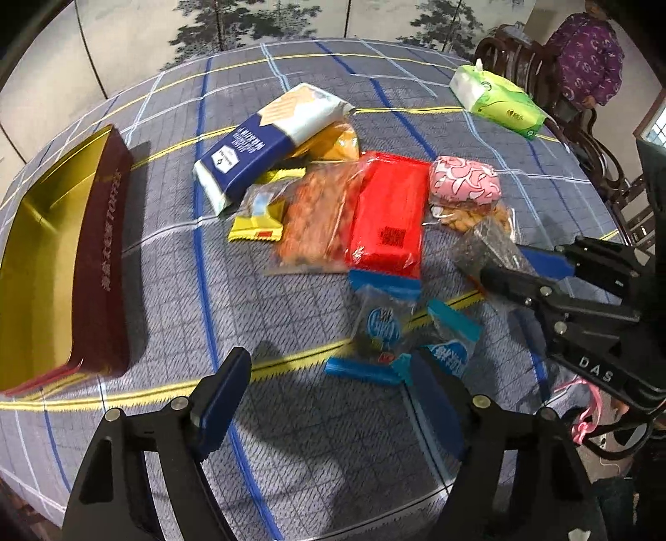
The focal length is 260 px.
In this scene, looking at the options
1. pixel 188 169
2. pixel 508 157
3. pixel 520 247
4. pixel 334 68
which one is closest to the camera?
pixel 520 247

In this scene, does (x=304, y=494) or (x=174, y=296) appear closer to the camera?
(x=304, y=494)

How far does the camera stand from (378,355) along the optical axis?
13.0cm

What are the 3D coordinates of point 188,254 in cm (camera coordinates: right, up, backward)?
(-9.7, 2.0, -15.3)

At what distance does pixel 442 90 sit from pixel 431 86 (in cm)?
2.0

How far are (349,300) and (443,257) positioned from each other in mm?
75

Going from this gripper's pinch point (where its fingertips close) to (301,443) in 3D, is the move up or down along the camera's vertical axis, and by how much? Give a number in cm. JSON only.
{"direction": "down", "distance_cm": 5.1}

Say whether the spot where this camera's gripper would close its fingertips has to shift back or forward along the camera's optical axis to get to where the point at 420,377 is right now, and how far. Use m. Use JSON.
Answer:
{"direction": "back", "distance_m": 0.030}

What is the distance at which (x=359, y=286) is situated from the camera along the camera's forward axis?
0.139 metres

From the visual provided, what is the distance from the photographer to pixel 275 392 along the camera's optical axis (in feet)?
0.416

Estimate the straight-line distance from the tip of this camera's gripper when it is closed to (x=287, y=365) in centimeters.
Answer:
2.6

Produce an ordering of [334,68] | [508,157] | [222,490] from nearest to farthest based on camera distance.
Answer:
[222,490]
[508,157]
[334,68]

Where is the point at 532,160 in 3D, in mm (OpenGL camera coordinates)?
(275, 168, -241)

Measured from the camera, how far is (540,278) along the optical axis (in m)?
0.111

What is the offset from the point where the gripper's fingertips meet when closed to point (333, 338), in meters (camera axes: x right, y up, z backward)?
(0.001, 0.004, -0.011)

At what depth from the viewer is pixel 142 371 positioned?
0.122 m

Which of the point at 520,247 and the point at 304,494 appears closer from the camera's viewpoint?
the point at 304,494

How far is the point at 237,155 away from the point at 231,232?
55mm

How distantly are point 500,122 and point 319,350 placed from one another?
378 millimetres

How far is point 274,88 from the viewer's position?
0.238m

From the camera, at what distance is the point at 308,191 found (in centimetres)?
15.6

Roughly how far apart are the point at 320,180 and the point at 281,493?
191 millimetres

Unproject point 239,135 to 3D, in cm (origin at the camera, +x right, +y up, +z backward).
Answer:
(-7.0, 11.0, -16.1)

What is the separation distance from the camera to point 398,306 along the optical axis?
13.0 cm

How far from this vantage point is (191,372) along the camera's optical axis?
0.412 ft

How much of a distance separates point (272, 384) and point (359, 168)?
0.486 ft

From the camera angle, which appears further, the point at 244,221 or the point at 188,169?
the point at 188,169
